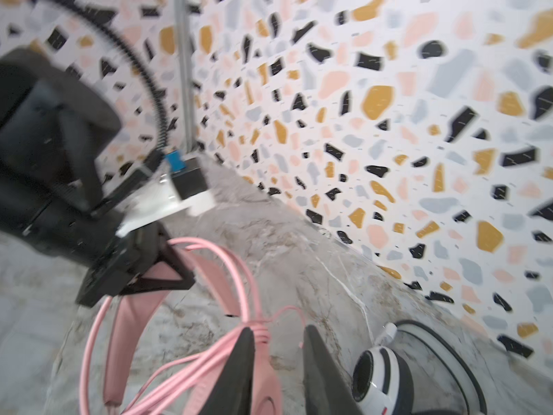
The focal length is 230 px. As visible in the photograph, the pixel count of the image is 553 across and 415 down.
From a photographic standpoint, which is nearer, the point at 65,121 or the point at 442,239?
the point at 65,121

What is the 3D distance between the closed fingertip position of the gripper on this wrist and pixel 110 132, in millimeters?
182

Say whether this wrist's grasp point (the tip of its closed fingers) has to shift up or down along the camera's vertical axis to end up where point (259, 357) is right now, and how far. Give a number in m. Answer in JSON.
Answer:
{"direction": "down", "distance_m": 0.034}

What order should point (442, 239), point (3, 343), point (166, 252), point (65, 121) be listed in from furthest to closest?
point (442, 239) > point (3, 343) > point (166, 252) > point (65, 121)

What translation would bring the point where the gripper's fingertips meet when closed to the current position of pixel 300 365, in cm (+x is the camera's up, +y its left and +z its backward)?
(-20.0, -4.0, -30.2)

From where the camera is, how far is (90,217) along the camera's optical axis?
0.202 metres

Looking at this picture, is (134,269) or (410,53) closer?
(134,269)

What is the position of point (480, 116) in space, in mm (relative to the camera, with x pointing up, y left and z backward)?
(141, -338, -381)

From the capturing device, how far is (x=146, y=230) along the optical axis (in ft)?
0.727

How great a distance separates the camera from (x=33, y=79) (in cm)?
14.5

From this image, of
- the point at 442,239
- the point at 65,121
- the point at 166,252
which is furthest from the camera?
the point at 442,239

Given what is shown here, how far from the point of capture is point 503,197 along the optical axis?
40.4cm

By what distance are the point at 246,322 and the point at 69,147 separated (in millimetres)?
162

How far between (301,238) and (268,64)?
416 mm

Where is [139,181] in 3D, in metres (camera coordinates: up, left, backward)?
(0.021, 0.119, -0.203)

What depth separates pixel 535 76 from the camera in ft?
1.080

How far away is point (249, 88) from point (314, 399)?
67.5cm

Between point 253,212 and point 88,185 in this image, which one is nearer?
point 88,185

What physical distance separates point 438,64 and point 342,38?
7.05 inches

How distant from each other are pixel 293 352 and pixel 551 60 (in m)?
0.560

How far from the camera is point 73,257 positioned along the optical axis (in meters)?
0.209

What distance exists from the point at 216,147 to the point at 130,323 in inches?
25.82

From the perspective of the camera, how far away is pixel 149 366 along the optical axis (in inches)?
14.26

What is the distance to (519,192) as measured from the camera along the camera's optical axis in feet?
1.275

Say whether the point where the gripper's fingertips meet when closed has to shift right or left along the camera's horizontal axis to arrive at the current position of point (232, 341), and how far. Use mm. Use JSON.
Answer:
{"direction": "left", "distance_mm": 26}

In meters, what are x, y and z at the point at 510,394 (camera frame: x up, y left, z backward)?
(-0.314, -0.421, -0.417)

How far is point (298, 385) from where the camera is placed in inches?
14.80
